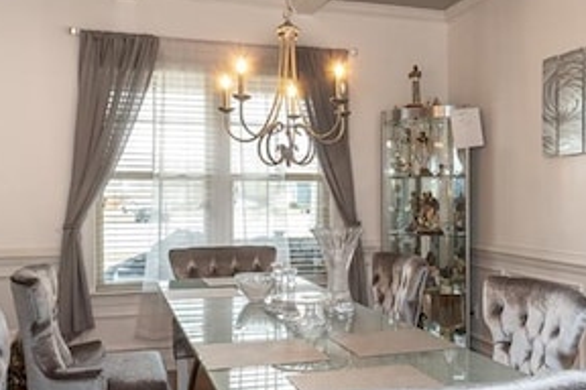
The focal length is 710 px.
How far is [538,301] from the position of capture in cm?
236

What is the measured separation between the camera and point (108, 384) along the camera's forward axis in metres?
3.04

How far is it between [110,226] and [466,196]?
2576 millimetres

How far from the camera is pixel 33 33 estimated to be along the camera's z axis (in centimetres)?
519

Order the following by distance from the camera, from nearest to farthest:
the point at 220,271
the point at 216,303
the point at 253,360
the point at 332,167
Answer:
1. the point at 253,360
2. the point at 216,303
3. the point at 220,271
4. the point at 332,167

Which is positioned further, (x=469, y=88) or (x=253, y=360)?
(x=469, y=88)

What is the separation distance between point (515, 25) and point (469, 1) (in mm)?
667

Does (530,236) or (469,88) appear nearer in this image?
(530,236)

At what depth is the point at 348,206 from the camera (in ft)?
18.1

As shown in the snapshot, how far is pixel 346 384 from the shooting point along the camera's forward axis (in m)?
1.90

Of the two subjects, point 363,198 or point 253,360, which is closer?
point 253,360

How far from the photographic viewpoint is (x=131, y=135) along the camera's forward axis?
5.31 metres

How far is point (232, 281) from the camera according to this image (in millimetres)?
4164

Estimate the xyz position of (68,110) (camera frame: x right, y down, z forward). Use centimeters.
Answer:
(-153, -58, 523)

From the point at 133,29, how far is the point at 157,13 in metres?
0.21

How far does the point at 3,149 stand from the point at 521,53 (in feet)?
11.8

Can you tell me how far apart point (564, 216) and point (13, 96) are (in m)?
3.76

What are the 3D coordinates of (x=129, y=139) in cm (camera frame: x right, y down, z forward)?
(-114, -40, 530)

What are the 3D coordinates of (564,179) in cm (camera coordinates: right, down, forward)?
(169, -10, 422)

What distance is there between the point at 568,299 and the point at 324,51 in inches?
144

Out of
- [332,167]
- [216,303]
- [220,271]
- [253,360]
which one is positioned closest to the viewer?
[253,360]

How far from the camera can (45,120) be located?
17.0ft

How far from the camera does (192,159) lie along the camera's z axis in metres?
5.40
